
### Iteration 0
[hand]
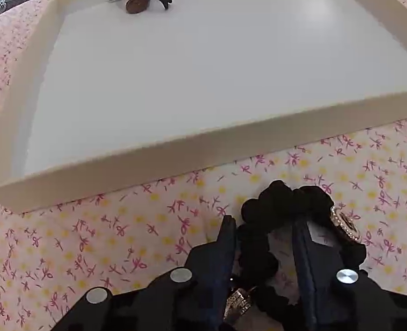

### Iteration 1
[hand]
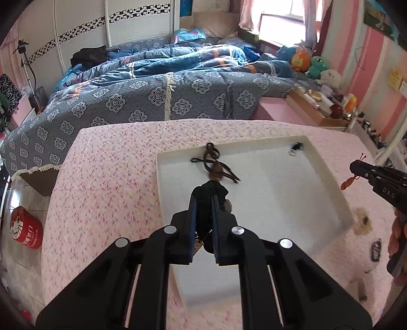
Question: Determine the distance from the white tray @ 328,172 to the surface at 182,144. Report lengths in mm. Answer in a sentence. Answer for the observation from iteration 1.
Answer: It's about 319 mm.

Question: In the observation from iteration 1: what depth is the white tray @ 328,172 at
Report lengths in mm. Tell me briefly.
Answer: Maybe 257 mm.

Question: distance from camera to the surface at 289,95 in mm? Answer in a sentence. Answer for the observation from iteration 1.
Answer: It's roughly 635 mm from the lens.

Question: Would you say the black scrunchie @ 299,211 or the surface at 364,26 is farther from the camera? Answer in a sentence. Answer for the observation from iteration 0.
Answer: The farther one is the surface at 364,26.

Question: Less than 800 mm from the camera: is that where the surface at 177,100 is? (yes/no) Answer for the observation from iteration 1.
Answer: yes

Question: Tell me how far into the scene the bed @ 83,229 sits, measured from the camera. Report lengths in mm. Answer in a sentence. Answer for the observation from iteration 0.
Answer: The depth is 140 mm.

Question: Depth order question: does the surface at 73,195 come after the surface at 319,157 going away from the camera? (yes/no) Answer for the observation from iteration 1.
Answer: no

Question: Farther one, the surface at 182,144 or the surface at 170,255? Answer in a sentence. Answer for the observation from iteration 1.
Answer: The surface at 182,144, it's more distant.

